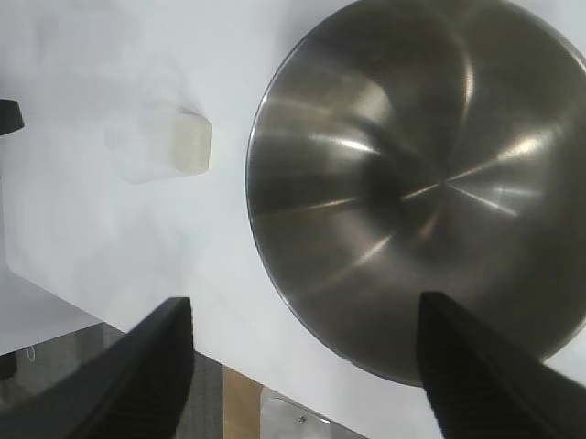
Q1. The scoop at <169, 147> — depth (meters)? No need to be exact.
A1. 0.40 meters

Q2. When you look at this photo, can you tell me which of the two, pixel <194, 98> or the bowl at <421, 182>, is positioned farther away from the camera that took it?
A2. pixel <194, 98>

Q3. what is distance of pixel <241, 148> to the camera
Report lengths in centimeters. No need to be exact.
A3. 37 centimeters

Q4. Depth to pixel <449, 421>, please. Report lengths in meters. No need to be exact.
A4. 0.10 meters

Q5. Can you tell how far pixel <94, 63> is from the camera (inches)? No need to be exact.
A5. 19 inches

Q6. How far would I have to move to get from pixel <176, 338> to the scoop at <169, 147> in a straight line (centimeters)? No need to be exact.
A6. 32 centimeters

